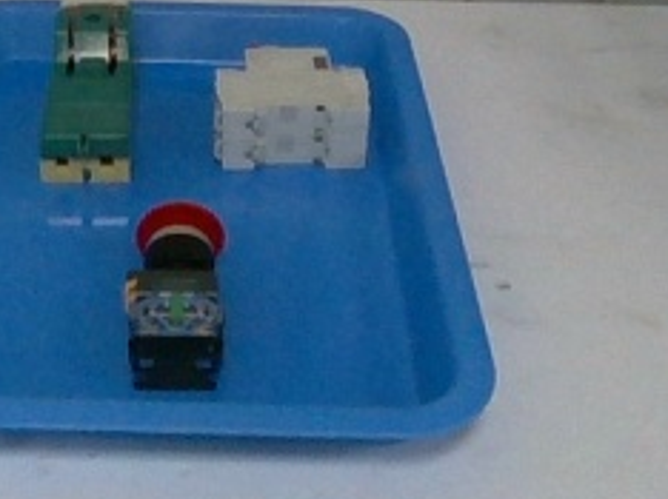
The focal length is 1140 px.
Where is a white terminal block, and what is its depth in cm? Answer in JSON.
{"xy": [292, 106], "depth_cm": 56.8}
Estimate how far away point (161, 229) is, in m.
0.493
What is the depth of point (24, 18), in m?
0.671
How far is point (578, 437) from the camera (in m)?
0.440
